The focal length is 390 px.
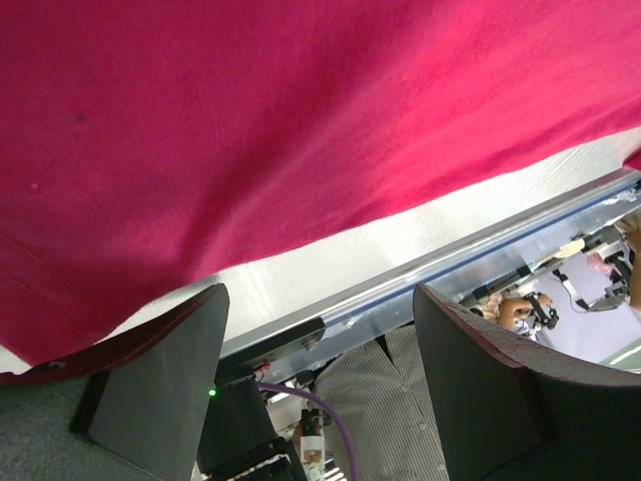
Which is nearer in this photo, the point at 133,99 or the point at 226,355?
the point at 133,99

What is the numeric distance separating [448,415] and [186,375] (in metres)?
0.073

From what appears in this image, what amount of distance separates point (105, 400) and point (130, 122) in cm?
4.8

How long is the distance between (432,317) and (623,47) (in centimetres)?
9.9

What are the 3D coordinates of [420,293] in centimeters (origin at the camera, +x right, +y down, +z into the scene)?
(3.5, 1.7, 14.1)

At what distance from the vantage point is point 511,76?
4.17 inches

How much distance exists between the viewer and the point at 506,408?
74 millimetres

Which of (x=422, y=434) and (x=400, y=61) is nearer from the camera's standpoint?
(x=400, y=61)

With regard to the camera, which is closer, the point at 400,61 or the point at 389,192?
the point at 400,61

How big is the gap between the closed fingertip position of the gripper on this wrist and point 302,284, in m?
0.058

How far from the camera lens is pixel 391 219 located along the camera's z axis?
17.7 cm

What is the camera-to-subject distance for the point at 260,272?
0.163 metres

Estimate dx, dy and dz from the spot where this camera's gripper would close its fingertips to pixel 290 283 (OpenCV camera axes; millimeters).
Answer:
(-14, 1, 46)

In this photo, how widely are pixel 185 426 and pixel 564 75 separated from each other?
0.492 feet

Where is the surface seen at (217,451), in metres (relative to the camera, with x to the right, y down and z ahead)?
(-0.075, 0.147, 0.280)

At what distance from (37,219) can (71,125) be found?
0.026 meters

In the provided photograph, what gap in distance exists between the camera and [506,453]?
0.075 m

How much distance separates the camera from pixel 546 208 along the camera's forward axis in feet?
1.143

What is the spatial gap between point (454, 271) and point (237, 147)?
353mm

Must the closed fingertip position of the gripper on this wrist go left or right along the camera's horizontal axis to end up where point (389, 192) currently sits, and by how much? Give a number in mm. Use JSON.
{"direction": "right", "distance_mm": 25}

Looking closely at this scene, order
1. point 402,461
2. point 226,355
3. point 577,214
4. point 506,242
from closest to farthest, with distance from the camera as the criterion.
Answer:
point 226,355 → point 506,242 → point 577,214 → point 402,461

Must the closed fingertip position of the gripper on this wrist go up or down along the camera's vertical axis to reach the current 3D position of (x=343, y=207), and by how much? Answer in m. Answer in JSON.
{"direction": "up", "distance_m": 0.030}

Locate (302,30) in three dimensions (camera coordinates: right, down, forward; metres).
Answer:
(-0.003, -0.035, 0.063)

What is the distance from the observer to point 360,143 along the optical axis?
10.4cm

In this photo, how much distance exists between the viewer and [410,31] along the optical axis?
0.239 feet

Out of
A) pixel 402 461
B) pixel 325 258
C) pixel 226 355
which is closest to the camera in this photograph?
pixel 325 258

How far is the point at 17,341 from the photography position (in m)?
0.103
